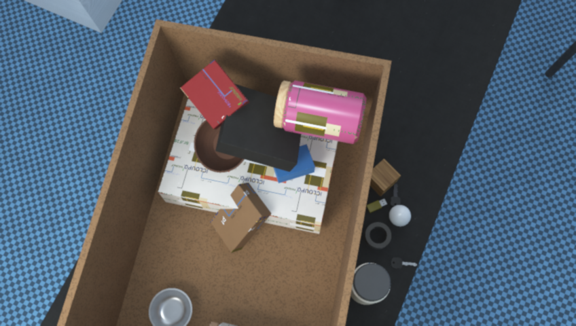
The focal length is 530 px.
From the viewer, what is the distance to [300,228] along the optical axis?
97.1 centimetres

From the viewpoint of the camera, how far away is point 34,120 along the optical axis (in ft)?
6.144

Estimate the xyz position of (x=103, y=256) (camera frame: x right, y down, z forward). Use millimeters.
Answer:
(-293, 149, 838)

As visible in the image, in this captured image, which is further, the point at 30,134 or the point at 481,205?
the point at 30,134

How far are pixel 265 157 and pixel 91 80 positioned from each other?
126.4 cm

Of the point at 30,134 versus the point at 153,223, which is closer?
the point at 153,223

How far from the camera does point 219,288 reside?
3.184 feet

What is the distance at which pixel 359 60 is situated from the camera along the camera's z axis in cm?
85.7

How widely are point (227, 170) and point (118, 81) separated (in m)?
1.143

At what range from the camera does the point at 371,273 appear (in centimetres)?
87.7

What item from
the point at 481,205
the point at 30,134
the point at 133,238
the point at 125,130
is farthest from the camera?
the point at 30,134

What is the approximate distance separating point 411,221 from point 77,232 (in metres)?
1.204

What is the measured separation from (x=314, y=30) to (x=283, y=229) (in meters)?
0.434

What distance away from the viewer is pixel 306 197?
0.942 metres

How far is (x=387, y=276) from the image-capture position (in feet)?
2.871

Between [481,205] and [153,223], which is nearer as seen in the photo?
[153,223]

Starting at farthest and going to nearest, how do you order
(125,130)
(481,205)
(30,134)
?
(30,134) → (481,205) → (125,130)

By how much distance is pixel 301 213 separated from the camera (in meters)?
0.931

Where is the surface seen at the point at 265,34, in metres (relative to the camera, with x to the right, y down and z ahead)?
(-0.047, -0.273, 1.124)

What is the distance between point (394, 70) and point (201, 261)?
1.799 feet

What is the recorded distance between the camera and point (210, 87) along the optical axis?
880mm

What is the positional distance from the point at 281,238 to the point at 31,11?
5.153 feet

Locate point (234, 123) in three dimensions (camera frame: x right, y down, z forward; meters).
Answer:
(-0.090, -0.066, 0.878)
